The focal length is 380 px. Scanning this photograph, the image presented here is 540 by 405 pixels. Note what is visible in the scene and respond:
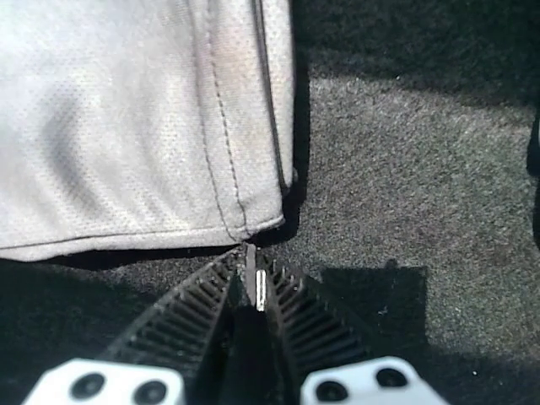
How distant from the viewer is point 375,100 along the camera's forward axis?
132mm

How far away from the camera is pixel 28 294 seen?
15.6 cm

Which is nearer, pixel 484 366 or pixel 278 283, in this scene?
pixel 278 283

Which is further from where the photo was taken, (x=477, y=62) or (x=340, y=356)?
(x=477, y=62)

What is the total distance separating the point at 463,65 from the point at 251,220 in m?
0.088

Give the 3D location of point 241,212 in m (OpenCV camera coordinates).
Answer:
(-0.008, 0.005, 0.126)

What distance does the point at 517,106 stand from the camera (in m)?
0.130

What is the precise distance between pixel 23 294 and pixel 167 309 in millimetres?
92

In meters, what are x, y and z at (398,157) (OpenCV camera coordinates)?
(0.047, -0.014, 0.136)

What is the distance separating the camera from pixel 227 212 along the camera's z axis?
12.7 cm

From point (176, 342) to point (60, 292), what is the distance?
0.090m

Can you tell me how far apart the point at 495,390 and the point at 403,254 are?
72 mm

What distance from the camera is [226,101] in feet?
0.399

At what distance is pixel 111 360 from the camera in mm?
82

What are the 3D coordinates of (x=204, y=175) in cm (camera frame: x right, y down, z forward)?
(-2.0, -0.7, 12.6)

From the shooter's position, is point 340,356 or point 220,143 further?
point 220,143

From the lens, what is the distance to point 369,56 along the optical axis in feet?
0.422

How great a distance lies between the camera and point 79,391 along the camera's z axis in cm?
7.2

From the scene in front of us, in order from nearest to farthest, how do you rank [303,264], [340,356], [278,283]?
1. [340,356]
2. [278,283]
3. [303,264]

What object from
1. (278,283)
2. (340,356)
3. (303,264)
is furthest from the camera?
(303,264)

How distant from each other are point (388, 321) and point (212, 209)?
0.082m

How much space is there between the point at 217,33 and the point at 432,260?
0.110 meters

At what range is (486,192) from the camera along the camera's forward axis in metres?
0.137
